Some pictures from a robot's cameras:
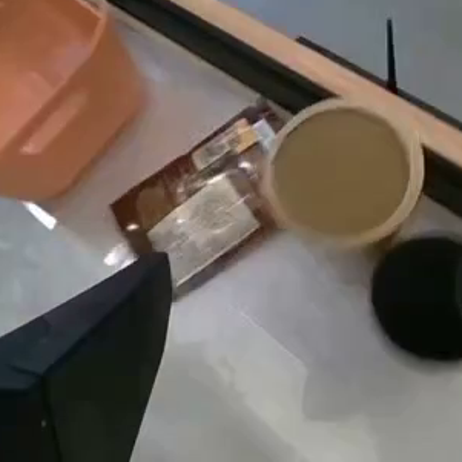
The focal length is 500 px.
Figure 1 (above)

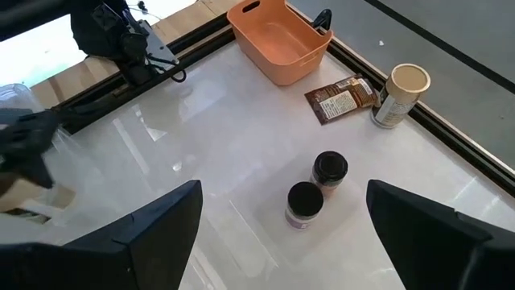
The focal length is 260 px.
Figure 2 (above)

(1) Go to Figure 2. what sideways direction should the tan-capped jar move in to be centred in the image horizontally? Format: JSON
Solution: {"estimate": "left"}
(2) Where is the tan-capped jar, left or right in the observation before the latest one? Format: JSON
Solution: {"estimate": "right"}
